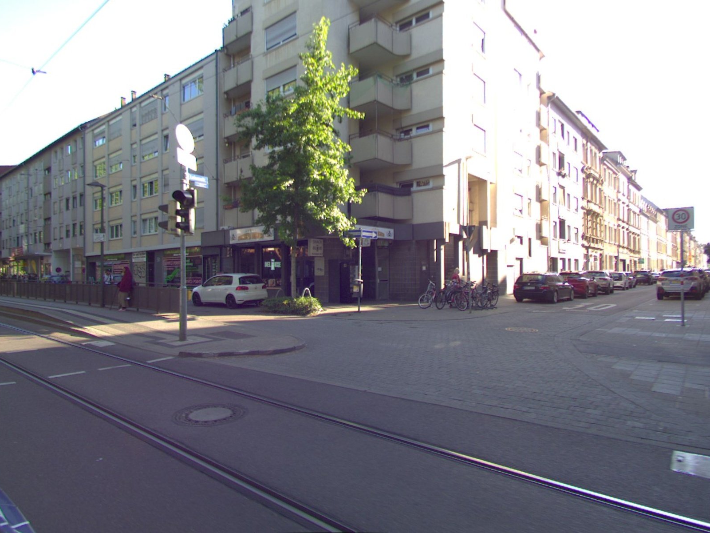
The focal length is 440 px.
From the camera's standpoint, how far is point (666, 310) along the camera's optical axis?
664 inches

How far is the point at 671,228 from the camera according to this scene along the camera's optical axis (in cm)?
1237

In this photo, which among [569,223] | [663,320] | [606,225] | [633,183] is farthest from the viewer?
[633,183]

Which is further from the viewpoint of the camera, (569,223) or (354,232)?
(569,223)

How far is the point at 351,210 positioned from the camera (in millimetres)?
21676

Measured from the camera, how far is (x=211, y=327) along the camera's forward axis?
11568 mm

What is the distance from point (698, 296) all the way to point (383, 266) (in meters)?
15.5

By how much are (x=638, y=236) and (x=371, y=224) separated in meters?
66.8

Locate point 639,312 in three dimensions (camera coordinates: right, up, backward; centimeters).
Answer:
(1018, -159, -1633)

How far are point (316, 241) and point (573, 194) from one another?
29.9m

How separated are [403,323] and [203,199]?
19379 mm

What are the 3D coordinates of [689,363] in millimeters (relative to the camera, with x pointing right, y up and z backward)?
(5306, -1487, -7273)

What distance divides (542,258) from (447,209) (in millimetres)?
15477

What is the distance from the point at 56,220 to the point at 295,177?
41659mm

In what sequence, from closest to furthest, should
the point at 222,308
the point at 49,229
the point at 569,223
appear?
the point at 222,308 → the point at 569,223 → the point at 49,229

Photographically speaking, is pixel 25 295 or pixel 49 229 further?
pixel 49 229

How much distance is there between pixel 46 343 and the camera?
9582 mm

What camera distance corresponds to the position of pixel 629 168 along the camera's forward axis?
65991 millimetres

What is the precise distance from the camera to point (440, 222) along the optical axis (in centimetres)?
2119

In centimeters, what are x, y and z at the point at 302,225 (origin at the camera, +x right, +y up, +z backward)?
(-222, 170, -1877)

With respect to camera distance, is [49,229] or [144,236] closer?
[144,236]

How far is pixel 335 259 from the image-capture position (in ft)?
69.4

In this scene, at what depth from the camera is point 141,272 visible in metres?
33.7
